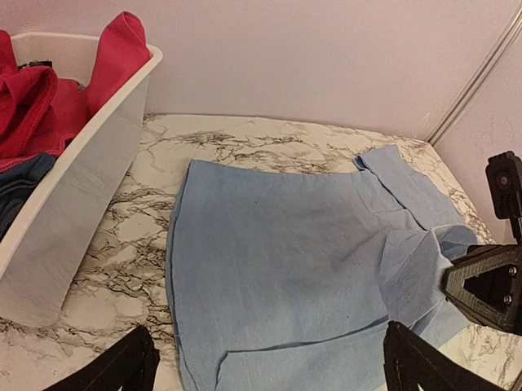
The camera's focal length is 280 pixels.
Query: Based on the photo, which is farther from the gripper's fingertips: the white basket @ x=44, y=244 or the bright red garment @ x=44, y=109?
Result: the bright red garment
Query: In this image, would the bright red garment @ x=44, y=109 be right or left of the blue cloth @ x=292, y=268?
Result: left
Query: To reach where the bright red garment @ x=44, y=109 sits, must the blue cloth @ x=292, y=268 move closer to the camera or farther from the camera?
Result: closer
Query: To head to the blue cloth @ x=292, y=268, should the bright red garment @ x=44, y=109 move down or up in the image?
Result: down
